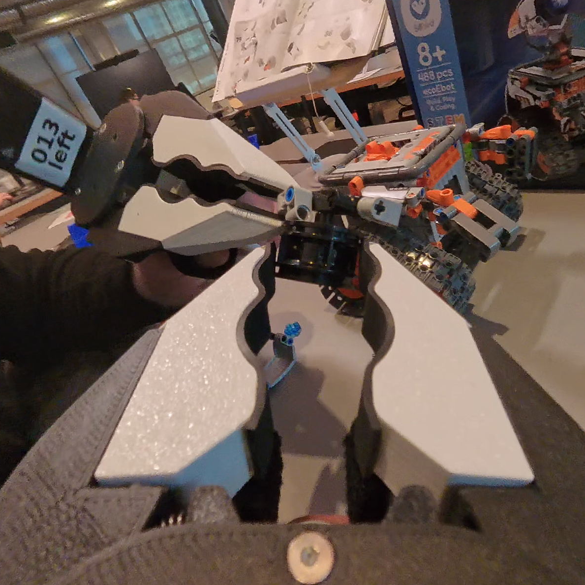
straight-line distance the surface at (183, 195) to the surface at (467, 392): 18.5 centimetres
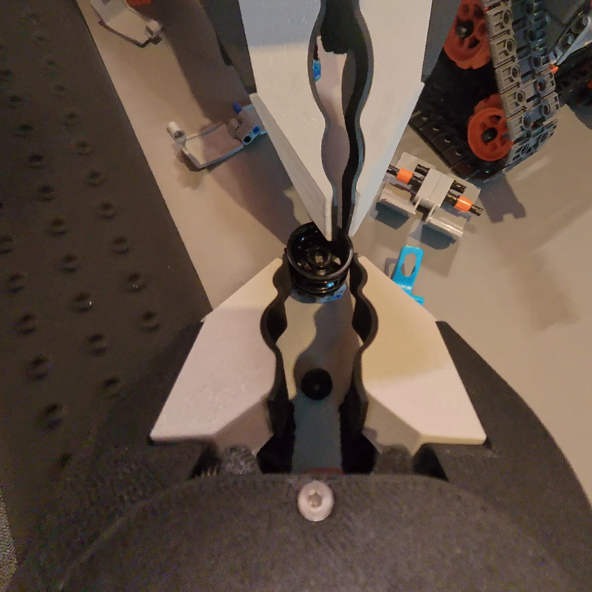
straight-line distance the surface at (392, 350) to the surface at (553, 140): 23.5 centimetres
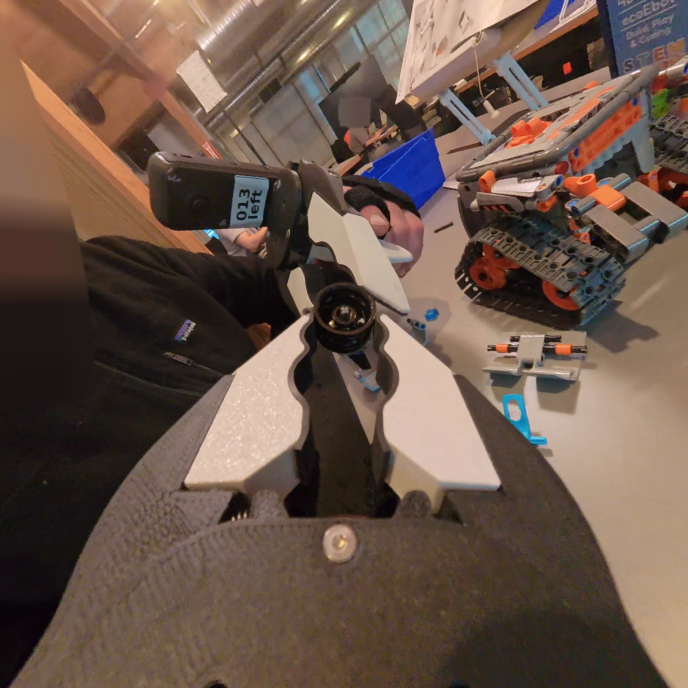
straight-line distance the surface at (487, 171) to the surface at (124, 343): 35.7 centimetres
